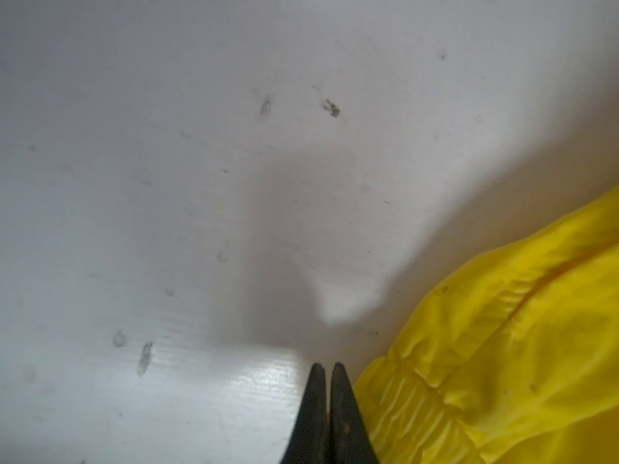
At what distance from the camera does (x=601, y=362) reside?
0.299ft

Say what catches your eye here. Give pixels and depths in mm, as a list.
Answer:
- bright yellow shorts (539, 342): 96 mm
- scuffed white table (157, 200): 92 mm

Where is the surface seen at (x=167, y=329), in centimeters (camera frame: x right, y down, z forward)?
(-5.1, 3.3, 10.0)

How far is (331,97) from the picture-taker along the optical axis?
0.306 feet

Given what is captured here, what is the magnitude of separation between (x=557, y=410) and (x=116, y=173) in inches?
6.97

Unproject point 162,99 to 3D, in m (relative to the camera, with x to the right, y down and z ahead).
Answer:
(-0.047, -0.040, 0.086)

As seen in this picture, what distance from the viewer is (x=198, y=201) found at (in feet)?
0.307

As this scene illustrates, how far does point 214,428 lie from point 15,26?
0.140 metres

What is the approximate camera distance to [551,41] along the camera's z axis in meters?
0.101

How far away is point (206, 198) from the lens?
94mm

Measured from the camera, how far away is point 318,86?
9.2 cm

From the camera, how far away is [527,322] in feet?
0.316

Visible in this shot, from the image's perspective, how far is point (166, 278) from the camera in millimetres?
97

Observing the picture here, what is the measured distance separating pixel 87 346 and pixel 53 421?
28 mm

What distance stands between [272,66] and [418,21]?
0.188 feet
